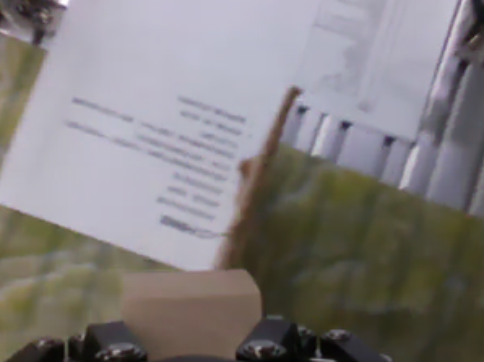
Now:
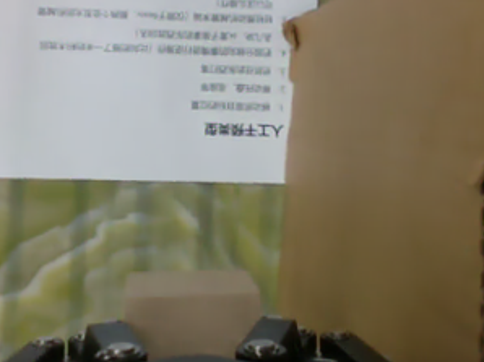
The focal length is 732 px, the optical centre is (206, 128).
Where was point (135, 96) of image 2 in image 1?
[120, 179]
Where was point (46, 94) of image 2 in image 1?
[58, 157]
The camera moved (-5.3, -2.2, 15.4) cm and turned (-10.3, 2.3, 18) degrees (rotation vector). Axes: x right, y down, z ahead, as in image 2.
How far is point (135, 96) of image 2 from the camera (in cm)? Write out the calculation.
In image 1: (120, 179)
Lens distortion: small
Without the rotation = (120, 179) rotated by (10.3, -2.3, -18) degrees = (90, 78)
Parallax in x = 90 - 135 = -45 px
Pixels from centre = 90 - 206 = -116 px
Depth = (focal length * move right - pixels from centre * move ahead) / parallax = (732 * (-5.3) - (-116) * 15.4) / (-45) = (-3879.6 - (-1786.4)) / (-45) = -2093.2 / (-45) = 46.5 cm
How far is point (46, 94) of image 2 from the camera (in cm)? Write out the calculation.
In image 1: (58, 157)
Lens distortion: small
Without the rotation = (58, 157) rotated by (10.3, -2.3, -18) degrees = (23, 76)
Parallax in x = 23 - 46 = -23 px
Pixels from centre = 23 - 206 = -183 px
Depth = (focal length * move right - pixels from centre * move ahead) / parallax = (732 * (-5.3) - (-183) * 15.4) / (-23) = (-3879.6 - (-2818.2)) / (-23) = -1061.4 / (-23) = 46.1 cm
